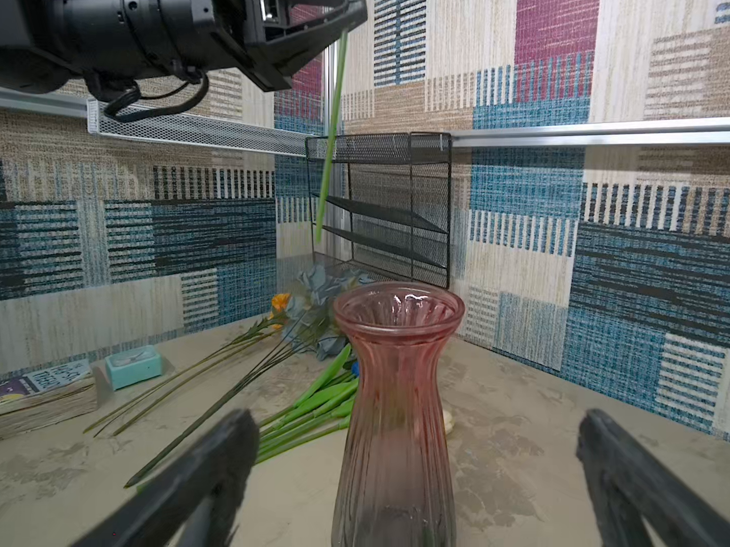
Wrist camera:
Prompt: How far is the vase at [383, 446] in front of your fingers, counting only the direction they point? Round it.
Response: Around 10 cm forward.

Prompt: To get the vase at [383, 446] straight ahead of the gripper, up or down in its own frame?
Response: The gripper should go down.

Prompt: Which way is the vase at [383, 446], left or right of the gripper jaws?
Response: For the vase at [383, 446], it's left.

